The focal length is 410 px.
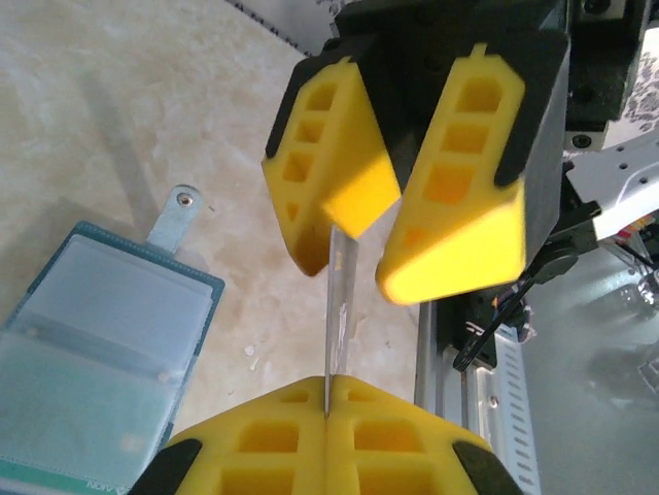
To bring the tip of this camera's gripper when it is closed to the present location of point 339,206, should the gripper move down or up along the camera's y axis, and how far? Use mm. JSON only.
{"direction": "up", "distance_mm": 48}

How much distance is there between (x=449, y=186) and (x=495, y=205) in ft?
0.05

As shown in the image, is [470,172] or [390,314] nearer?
[470,172]

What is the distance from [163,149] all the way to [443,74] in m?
0.27

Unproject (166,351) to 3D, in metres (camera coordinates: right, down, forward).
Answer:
(-0.095, 0.061, 0.245)

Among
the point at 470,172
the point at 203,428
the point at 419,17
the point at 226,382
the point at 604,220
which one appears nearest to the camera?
the point at 203,428

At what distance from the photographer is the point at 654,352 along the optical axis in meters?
0.61

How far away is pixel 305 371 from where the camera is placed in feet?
0.97

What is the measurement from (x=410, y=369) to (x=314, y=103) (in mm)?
276

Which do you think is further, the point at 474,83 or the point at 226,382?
the point at 226,382

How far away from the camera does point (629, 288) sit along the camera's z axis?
699 millimetres

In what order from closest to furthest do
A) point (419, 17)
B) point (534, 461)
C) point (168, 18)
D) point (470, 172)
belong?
point (470, 172) → point (419, 17) → point (534, 461) → point (168, 18)

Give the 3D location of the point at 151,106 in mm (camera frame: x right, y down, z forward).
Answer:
(-151, -128, 357)

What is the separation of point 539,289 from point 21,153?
571mm

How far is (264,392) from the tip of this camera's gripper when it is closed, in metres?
0.19

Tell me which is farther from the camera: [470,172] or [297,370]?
[297,370]

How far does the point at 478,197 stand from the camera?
0.09 m

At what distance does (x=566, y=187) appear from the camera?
0.34 metres

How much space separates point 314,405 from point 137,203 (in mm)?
268

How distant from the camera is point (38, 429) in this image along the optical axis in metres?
0.20

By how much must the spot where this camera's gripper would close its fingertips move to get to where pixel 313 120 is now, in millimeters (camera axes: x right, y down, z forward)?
(-4, -75, 32)

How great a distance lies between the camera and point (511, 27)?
3.85 inches

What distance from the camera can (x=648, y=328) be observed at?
64.7cm

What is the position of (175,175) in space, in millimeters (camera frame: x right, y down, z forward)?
(-120, -61, 329)

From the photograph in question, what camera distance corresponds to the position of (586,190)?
0.33m

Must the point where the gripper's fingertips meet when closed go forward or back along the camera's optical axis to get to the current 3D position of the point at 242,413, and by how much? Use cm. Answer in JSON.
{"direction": "back", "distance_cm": 2.0}

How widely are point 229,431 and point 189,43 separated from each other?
1.515 ft
